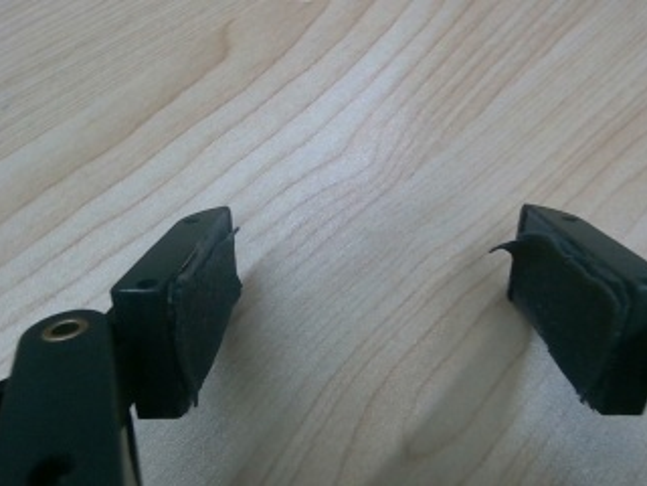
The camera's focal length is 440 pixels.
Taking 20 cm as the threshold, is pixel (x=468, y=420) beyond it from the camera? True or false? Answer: False.
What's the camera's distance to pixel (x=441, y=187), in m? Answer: 0.118 m.
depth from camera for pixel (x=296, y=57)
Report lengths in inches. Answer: 5.6 in.
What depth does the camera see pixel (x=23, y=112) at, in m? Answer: 0.136 m.
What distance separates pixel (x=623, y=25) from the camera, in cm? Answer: 14.4 cm.
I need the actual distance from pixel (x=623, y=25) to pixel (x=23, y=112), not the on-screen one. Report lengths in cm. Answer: 19.6 cm.
